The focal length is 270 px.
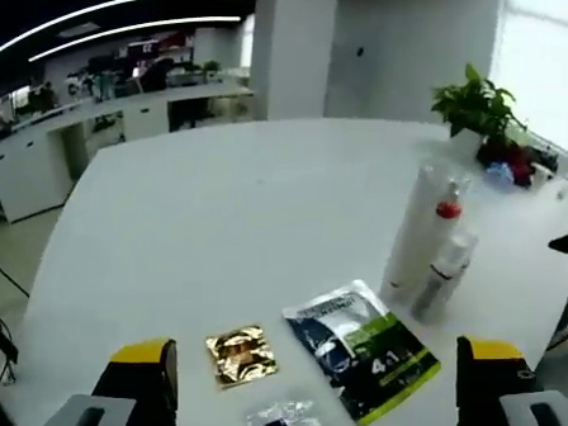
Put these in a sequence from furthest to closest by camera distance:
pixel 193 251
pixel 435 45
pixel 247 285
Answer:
pixel 435 45
pixel 193 251
pixel 247 285

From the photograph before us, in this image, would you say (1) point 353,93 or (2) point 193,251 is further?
(1) point 353,93

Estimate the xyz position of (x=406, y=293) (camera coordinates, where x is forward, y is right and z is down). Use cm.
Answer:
(30.2, 15.3, 10.1)

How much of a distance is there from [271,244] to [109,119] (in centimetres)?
451.4

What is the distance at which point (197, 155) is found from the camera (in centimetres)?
73.9

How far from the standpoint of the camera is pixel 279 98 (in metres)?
2.64

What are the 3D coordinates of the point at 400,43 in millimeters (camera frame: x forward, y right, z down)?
(2248, 1177, -1831)

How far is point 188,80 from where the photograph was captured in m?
3.25

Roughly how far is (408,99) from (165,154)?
8.361 feet

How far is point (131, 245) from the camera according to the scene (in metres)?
0.39

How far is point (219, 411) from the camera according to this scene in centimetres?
19.2

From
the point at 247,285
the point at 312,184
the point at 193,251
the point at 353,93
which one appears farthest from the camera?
the point at 353,93

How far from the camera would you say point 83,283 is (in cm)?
30.9

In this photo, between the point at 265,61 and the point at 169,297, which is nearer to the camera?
the point at 169,297

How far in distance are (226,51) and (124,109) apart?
376.6 cm

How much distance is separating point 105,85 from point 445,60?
4.80 meters

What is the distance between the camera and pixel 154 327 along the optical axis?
266 mm

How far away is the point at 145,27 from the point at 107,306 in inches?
221.79

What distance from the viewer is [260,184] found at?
581 mm

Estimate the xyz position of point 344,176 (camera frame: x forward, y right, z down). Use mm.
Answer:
(630, 144, -87)

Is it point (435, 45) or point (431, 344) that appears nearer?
point (431, 344)

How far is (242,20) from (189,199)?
221.20 inches

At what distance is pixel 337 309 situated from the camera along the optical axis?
296 mm
